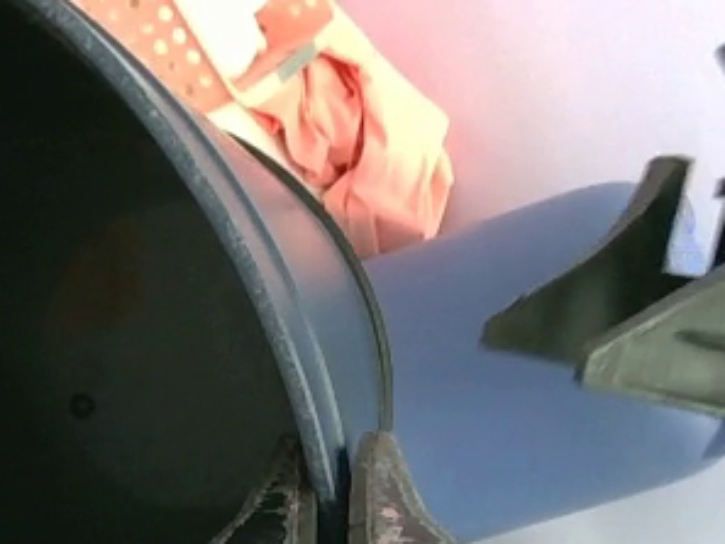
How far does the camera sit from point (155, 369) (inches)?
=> About 8.3 in from the camera.
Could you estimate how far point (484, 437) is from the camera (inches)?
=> Somewhere near 23.6 in.
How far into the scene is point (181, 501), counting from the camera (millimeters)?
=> The depth is 214 mm.
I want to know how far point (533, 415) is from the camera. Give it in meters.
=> The camera is 0.583 m from point (533, 415).
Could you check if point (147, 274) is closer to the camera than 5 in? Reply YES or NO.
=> NO
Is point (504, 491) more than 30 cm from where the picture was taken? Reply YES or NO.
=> YES
